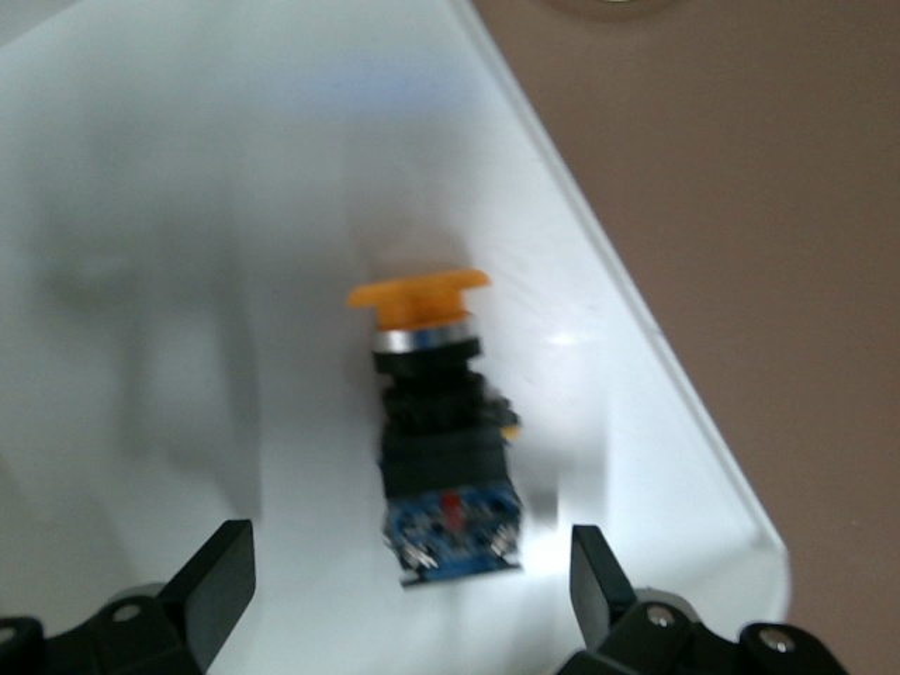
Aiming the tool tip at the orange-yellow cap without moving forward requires 3 mm to the right and 71 mm up.
